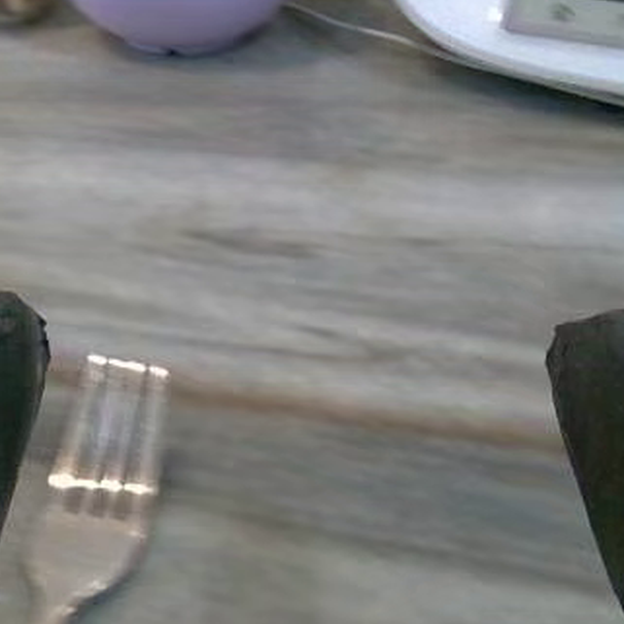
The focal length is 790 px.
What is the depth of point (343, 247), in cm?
24.7
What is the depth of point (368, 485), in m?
0.174
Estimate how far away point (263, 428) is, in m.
0.188
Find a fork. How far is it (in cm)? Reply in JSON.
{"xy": [84, 547], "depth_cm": 16.3}
